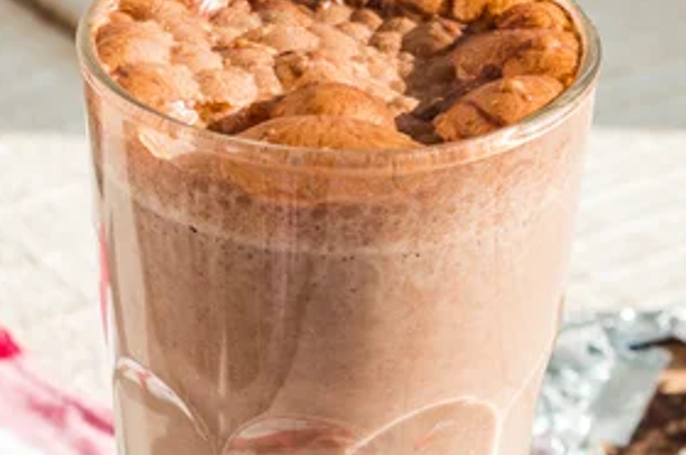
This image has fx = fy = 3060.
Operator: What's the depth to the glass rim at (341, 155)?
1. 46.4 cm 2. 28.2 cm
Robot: 1
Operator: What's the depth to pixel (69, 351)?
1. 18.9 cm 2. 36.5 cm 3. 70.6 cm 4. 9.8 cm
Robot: 3
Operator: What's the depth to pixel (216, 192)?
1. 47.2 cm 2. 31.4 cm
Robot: 1
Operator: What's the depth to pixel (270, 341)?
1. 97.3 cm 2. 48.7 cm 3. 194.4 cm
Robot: 2
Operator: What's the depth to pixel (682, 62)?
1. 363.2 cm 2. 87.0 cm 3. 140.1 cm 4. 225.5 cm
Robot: 2
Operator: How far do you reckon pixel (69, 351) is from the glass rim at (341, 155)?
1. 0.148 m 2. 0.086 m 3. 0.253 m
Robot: 3
